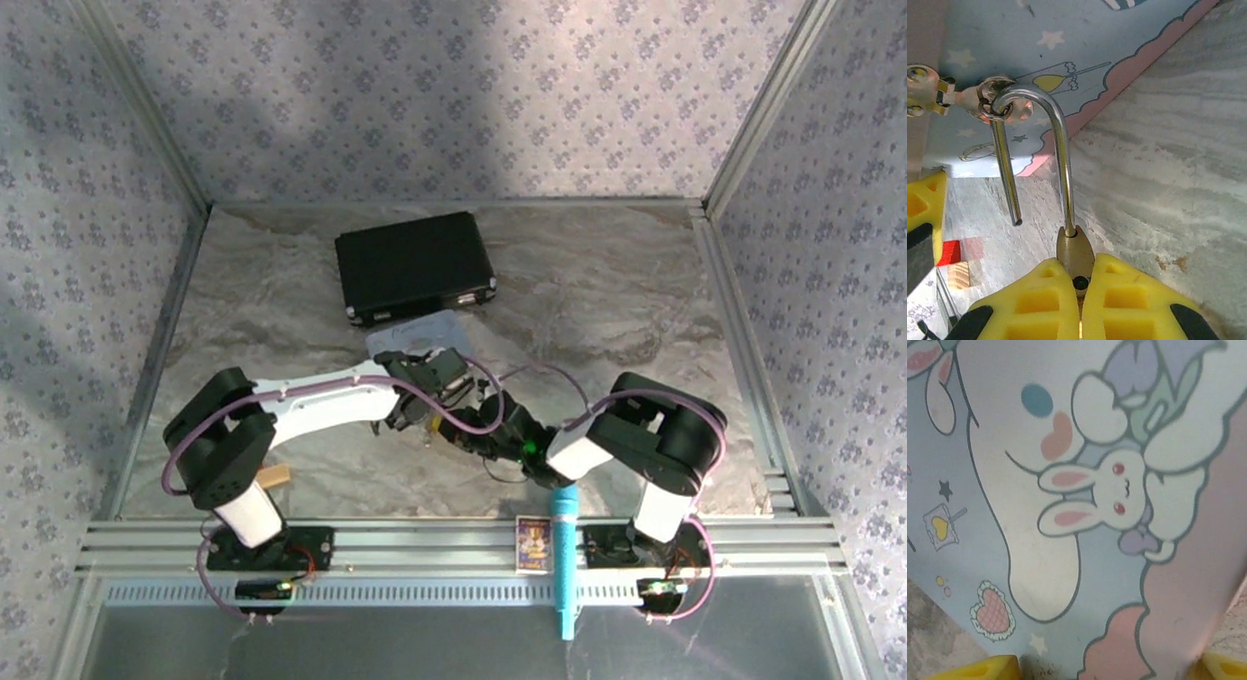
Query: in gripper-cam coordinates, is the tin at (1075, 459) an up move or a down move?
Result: That's a move up.
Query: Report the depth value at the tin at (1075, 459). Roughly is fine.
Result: I'd estimate 7 cm.
